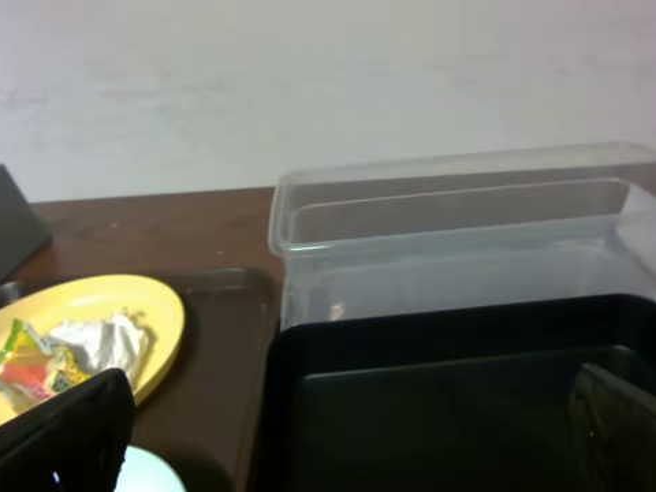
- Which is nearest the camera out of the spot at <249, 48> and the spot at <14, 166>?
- The spot at <249, 48>.
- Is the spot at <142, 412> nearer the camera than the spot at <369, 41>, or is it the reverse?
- The spot at <142, 412>.
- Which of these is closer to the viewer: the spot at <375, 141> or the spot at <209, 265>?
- The spot at <209, 265>.
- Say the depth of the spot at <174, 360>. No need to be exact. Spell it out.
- Thirty-five centimetres.
